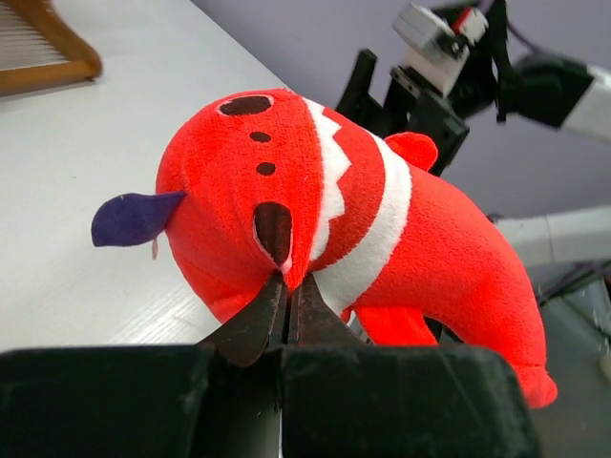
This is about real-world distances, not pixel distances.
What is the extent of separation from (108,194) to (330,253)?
1.167 feet

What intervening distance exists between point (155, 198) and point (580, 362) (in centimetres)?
91.8

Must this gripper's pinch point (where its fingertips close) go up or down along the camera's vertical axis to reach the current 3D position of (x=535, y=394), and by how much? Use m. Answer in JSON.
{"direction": "down", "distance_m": 0.053}

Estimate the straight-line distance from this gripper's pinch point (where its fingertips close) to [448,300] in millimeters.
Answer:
68

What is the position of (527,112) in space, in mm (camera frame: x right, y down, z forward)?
(219, -122, 370)

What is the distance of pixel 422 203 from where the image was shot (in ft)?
0.508

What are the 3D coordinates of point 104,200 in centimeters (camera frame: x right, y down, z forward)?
(-22.0, -3.6, 40.0)

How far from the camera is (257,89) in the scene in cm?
70.4

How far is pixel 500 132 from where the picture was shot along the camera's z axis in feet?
2.368

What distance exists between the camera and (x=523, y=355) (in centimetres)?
15.9

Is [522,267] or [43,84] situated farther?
[43,84]

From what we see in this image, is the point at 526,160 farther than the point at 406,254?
Yes

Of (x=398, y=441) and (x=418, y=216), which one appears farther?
(x=418, y=216)

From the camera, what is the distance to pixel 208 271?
144 millimetres

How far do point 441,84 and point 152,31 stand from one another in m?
0.527

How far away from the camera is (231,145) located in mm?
138

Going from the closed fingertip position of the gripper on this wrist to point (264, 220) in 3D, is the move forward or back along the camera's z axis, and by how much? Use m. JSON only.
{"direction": "back", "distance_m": 0.023}

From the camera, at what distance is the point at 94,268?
35.4cm

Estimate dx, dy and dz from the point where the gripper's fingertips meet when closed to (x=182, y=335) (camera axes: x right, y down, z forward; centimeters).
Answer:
(-11.6, 8.2, 21.3)

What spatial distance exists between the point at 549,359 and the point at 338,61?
72.9 centimetres

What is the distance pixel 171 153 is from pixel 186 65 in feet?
1.845

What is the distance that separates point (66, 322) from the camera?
0.316m

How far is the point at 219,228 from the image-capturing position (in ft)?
0.435

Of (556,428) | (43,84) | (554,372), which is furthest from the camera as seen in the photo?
(554,372)

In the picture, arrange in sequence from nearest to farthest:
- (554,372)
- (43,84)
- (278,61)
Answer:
(43,84) → (554,372) → (278,61)

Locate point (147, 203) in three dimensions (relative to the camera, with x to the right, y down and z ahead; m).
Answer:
(-0.056, -0.011, 0.131)

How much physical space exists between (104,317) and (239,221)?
271mm
